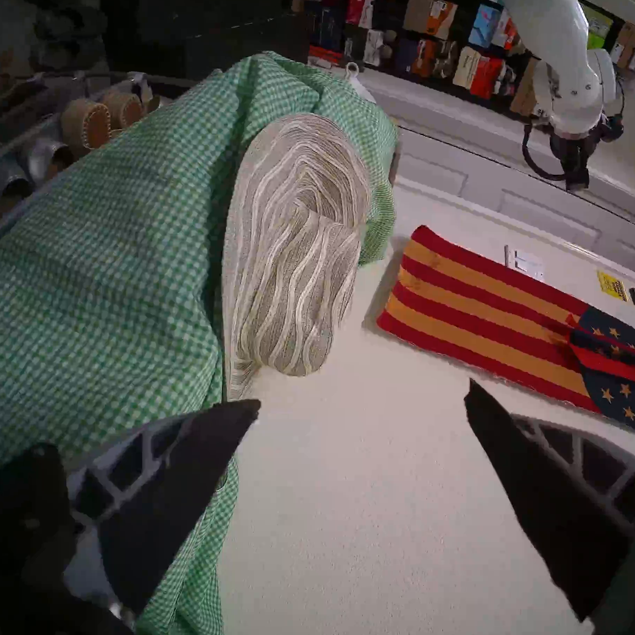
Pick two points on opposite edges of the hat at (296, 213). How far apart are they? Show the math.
Real size ≈ 26.0 cm
Opposite edges: (278, 371), (308, 113)
Size in the image = √((308 - 278)² + (371 - 113)²) = 260 px
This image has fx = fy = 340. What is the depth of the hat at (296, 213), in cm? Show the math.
Depth = focal length × real size / size in the image = 340 × 26.0 / 260 = 34.0 cm
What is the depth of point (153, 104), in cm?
54.5
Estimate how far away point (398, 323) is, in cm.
67.5
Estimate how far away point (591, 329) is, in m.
0.811
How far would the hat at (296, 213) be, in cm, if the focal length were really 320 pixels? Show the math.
Depth = focal length × real size / size in the image = 320 × 26.0 / 260 = 32.0 cm
